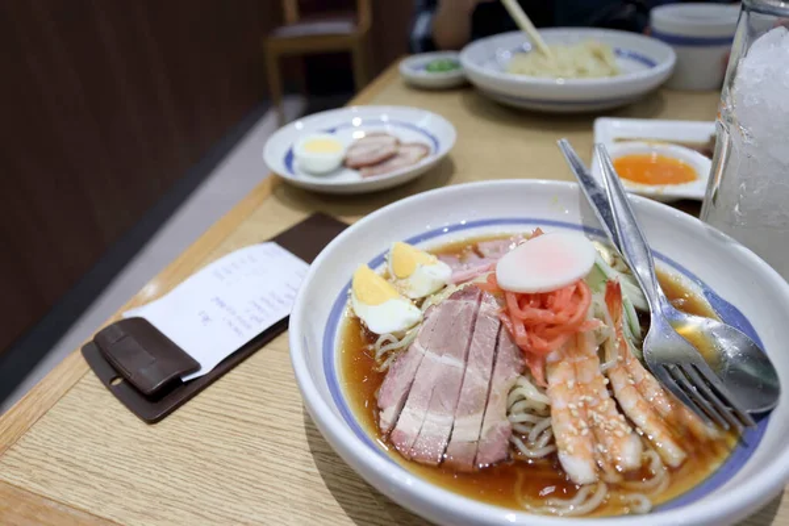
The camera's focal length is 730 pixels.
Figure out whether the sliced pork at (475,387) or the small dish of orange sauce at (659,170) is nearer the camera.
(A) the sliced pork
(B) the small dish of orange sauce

(A) the sliced pork

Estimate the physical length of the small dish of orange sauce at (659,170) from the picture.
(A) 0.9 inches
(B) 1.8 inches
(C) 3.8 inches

(C) 3.8 inches

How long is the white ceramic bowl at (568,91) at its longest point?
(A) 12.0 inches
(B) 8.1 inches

(B) 8.1 inches

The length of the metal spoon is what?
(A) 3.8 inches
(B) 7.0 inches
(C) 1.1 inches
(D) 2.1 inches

(B) 7.0 inches

